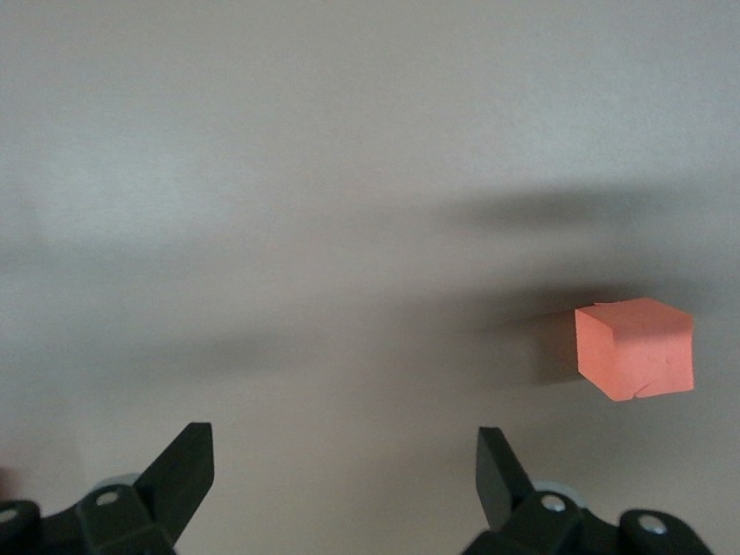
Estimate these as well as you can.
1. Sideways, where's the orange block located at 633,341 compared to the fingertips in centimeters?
19.9 right
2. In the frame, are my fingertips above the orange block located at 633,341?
no
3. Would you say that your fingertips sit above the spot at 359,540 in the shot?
yes
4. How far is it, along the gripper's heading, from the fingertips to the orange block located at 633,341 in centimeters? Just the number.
16.1
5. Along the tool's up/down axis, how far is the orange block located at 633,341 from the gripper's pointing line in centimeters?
0.5 up
